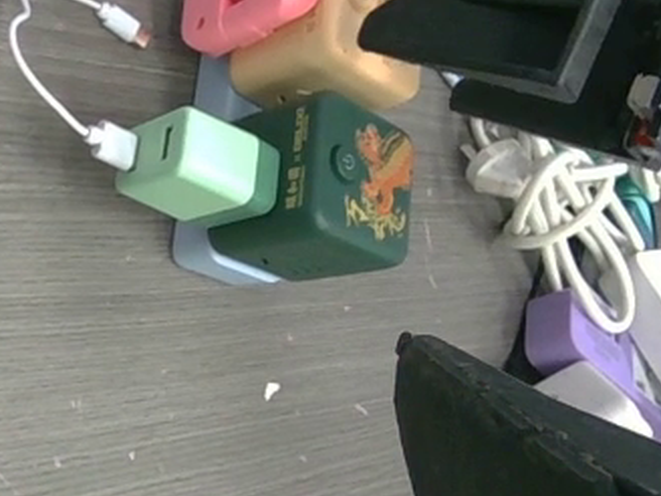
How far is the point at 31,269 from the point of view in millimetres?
309

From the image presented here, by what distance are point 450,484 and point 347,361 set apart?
1.031ft

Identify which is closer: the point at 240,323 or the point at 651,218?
the point at 240,323

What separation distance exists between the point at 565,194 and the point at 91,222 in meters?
0.291

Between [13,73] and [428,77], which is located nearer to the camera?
[13,73]

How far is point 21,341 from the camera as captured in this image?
302 mm

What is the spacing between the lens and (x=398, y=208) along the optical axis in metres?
0.340

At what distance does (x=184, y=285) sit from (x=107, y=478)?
87 millimetres

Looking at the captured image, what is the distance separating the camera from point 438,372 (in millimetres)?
134

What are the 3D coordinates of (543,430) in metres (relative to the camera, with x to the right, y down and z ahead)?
(0.023, 0.021, 0.105)

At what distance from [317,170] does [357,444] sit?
0.182m

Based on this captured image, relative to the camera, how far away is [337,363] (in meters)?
0.436

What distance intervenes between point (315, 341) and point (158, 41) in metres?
0.160

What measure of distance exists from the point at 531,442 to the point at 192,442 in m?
0.274

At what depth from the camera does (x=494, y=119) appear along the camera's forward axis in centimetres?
38.4

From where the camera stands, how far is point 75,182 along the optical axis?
32.9cm

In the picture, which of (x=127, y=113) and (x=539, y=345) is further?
(x=539, y=345)

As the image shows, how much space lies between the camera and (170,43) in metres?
0.376

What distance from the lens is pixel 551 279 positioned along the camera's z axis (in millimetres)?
575

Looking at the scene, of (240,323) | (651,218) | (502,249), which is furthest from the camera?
(651,218)

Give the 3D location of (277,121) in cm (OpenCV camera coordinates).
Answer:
(-2.1, -4.6, 32.4)

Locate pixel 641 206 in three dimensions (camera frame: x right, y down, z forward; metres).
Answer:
(0.206, -0.028, 0.648)

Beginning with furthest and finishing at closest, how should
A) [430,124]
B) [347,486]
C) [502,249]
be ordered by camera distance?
1. [502,249]
2. [430,124]
3. [347,486]
